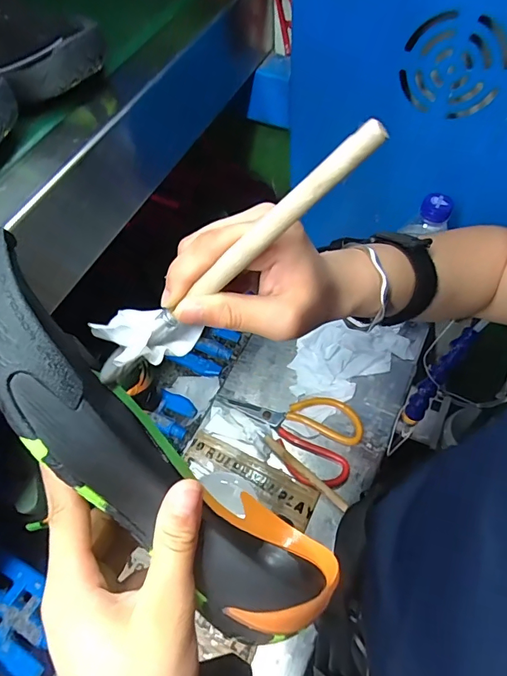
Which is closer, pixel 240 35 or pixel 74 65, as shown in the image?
pixel 74 65

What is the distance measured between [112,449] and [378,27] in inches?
16.23

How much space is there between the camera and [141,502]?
0.186 metres

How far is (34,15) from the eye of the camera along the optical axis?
1.168ft

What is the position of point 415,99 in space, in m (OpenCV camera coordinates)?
(0.159, -0.235, 0.425)

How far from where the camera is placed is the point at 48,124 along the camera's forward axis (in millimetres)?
317

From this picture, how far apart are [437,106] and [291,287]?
1.079 ft

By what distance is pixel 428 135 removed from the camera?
1.480ft

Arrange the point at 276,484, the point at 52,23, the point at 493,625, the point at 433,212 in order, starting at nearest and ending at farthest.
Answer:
1. the point at 493,625
2. the point at 52,23
3. the point at 433,212
4. the point at 276,484

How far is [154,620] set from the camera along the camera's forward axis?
0.544ft

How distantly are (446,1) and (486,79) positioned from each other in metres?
0.081

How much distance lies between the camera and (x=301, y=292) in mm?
219

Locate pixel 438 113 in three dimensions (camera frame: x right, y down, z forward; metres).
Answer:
(0.184, -0.222, 0.427)

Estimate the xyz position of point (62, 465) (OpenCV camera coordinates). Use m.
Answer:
(-0.073, 0.049, 0.165)

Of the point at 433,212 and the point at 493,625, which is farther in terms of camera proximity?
the point at 433,212

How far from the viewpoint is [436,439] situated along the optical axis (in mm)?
630

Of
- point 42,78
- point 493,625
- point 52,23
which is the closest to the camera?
point 493,625

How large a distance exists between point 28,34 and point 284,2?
0.817 ft

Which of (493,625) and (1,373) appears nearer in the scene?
(1,373)

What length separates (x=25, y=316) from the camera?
15.7 centimetres

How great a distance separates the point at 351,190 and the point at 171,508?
47.5 centimetres

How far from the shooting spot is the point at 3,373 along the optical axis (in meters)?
0.155
